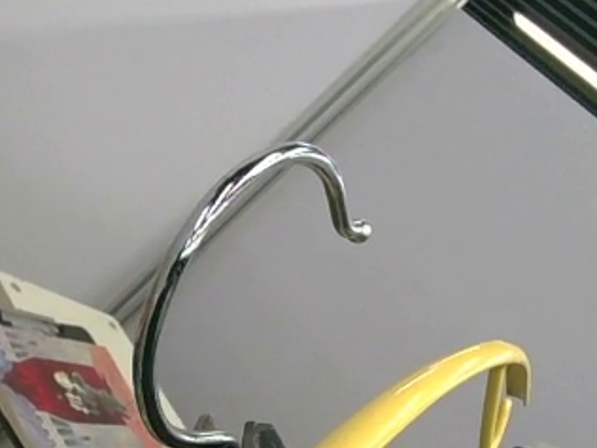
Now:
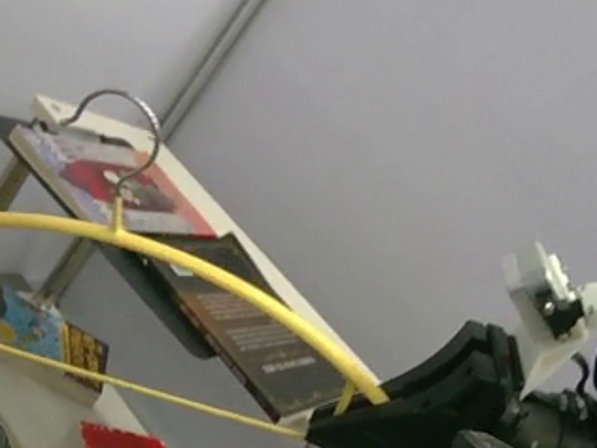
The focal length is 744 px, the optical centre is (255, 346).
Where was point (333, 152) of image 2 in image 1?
[298, 364]
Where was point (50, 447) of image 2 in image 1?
out of view
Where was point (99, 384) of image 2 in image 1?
out of view
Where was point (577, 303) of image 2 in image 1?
moved
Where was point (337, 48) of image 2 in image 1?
[316, 262]
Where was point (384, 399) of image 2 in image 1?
out of view
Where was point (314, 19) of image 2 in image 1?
[296, 230]
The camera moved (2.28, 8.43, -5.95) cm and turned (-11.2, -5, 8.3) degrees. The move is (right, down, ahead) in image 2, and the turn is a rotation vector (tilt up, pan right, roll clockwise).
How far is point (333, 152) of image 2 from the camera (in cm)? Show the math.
Match in image 1: (298, 364)
Lens distortion: small
With the camera's turn undone = (298, 364) rotated by (11.2, 5, -8.3) degrees = (356, 206)
Shift in y = 206 - 152 = 54 px
Pixels from centre = 206 - 346 = -140 px
Depth = (focal length * move down - pixels from centre * move ahead) / shift = (744 * 8.43 - (-140) * (-5.95)) / 54 = (6271.92 - 833) / 54 = 5438.92 / 54 = 100.7 cm
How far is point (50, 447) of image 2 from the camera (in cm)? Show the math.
Match in image 1: out of view, so can't triangulate
Depth by eye ≈ 83.1 cm
